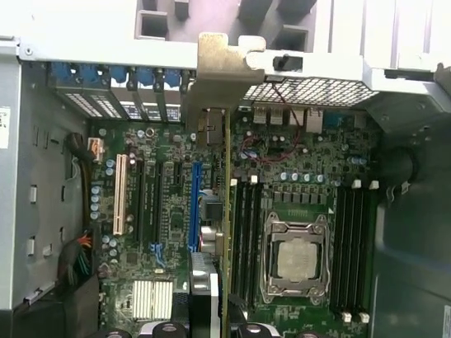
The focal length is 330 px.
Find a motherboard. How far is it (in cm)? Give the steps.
Location: (300, 189)
Endpoints: (90, 214), (373, 231)
Apparent size = √((373 - 90)² + (231 - 214)²) = 284 px
Physical size ≈ 31.7 cm
Distance from the camera = focal length × physical size / apparent size = 330 × 31.7 / 284 = 36.8 cm
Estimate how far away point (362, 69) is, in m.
0.212
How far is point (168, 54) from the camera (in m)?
0.207
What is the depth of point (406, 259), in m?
0.317
